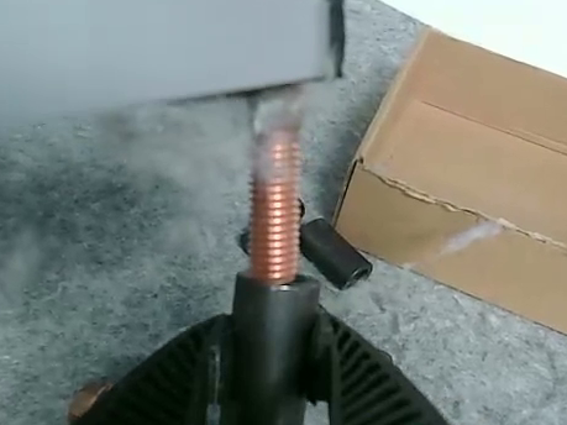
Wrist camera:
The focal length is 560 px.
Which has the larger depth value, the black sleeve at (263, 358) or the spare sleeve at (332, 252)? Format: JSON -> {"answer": "spare sleeve"}
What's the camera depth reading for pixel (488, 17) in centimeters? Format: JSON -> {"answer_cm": 44.0}
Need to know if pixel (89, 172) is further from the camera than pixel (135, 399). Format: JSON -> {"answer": true}
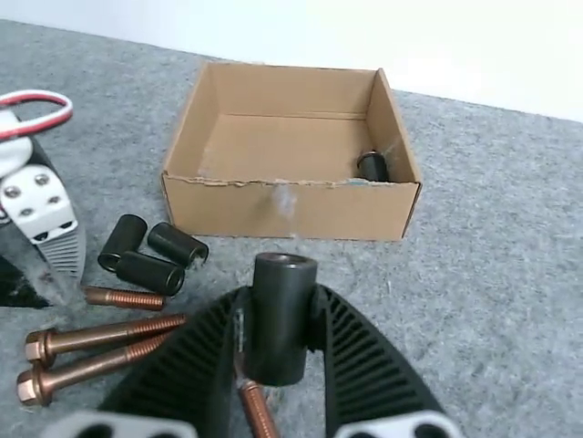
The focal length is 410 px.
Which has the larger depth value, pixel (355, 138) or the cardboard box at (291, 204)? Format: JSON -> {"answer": "pixel (355, 138)"}
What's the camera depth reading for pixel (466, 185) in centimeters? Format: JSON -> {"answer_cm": 32.2}
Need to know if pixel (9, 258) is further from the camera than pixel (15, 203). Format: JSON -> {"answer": true}
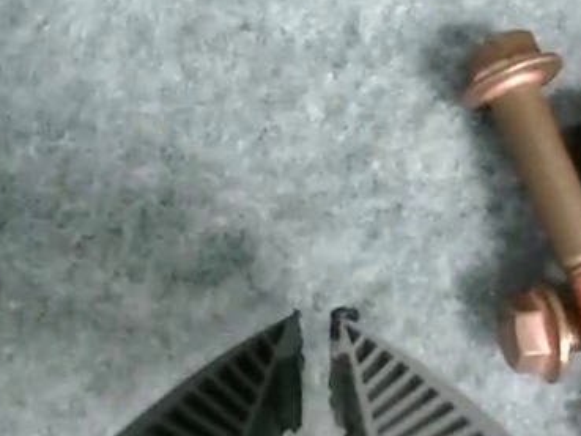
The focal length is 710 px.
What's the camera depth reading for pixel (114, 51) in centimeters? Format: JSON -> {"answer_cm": 16.1}
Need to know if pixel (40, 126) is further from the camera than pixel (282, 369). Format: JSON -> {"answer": true}
